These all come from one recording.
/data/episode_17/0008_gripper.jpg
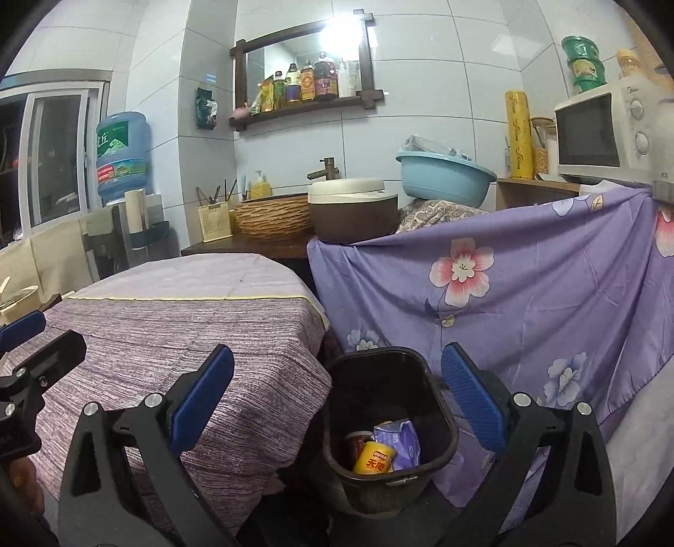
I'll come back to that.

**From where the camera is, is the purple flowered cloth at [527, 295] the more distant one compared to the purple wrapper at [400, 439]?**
No.

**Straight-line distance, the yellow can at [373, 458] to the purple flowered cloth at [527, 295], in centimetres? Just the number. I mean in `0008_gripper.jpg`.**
44.2

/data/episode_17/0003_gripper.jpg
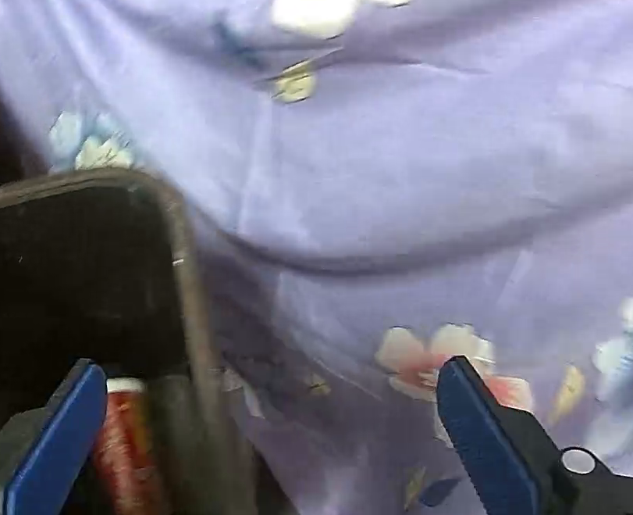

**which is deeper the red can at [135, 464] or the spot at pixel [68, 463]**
red can at [135, 464]

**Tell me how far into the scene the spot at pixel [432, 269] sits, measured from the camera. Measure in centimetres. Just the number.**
35.5

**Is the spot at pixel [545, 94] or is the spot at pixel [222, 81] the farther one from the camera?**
spot at pixel [222, 81]

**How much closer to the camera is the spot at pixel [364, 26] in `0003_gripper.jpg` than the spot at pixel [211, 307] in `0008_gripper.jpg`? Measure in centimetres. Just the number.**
15.5

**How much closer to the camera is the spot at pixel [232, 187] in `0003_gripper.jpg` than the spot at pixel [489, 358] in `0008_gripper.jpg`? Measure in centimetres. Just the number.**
7.1

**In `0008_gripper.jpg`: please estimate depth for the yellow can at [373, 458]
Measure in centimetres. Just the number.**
41.2

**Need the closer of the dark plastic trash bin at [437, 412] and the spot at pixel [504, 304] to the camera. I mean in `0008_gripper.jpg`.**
dark plastic trash bin at [437, 412]

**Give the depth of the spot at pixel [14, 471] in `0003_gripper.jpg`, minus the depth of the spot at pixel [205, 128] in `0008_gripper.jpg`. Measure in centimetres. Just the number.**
-87.0

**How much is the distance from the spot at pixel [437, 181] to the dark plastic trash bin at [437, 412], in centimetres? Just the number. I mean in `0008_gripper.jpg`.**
60.8

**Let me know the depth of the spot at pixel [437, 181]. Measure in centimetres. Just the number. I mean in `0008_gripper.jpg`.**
69.0

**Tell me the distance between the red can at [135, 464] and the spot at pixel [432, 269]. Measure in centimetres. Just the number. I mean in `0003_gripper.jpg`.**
33.3

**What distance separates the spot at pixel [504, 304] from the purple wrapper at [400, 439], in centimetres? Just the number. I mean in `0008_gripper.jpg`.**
36.8

